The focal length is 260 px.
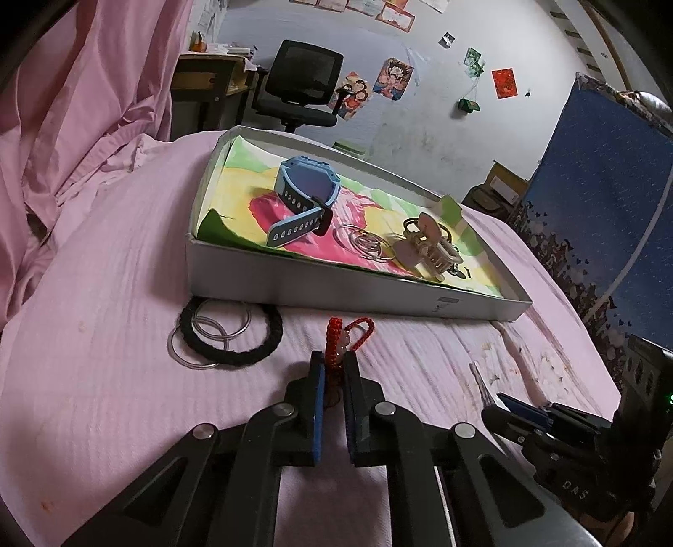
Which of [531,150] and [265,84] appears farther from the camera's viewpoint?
[531,150]

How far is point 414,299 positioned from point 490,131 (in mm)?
2785

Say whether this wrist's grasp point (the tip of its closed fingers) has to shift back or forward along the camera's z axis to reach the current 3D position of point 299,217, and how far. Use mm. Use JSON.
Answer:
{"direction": "forward", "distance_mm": 20}

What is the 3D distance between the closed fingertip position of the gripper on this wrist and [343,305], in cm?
3.2

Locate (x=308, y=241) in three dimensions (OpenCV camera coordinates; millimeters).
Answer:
(-17, -38, 186)

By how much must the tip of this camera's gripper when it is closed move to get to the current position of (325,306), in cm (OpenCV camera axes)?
(-0.4, -2.8, 1.1)

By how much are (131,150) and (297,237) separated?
596 mm

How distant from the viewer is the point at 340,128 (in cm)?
174.1

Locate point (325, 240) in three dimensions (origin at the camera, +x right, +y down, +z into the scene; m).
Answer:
(-0.005, -0.041, 0.196)

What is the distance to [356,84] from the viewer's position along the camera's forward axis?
4.846 ft

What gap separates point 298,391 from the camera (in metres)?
0.09

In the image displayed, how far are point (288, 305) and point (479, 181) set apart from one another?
2.94 meters

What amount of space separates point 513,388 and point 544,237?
4.216 ft

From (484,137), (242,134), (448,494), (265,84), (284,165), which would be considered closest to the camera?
(448,494)

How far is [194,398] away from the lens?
0.08 m

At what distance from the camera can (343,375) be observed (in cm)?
10.6

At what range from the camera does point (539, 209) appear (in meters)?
1.00

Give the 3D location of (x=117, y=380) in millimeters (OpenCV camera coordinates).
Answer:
(-86, 34, 72)

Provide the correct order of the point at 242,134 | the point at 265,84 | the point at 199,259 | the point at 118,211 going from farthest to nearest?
the point at 265,84, the point at 242,134, the point at 118,211, the point at 199,259

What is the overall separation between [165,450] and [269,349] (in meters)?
0.06

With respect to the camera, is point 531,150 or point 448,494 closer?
point 448,494

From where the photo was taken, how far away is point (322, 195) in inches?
7.97

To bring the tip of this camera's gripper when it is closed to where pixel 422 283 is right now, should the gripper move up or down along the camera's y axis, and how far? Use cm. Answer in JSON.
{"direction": "up", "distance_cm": 4.1}

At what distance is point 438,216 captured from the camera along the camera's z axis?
1.252ft

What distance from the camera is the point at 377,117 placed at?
5.605ft

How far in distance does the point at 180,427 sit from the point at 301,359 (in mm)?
62

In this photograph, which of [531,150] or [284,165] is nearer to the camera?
[284,165]
